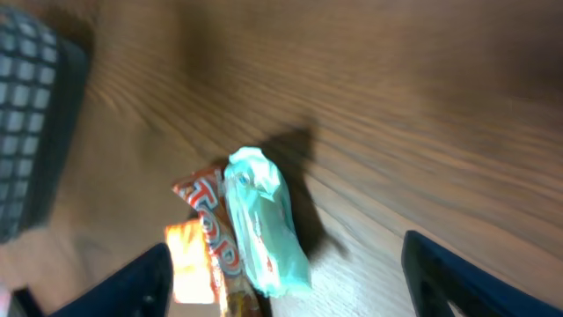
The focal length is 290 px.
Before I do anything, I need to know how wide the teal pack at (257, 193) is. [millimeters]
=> approximately 48 mm
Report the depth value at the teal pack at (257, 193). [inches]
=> approximately 8.8 in
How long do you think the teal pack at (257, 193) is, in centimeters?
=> approximately 11.6 cm
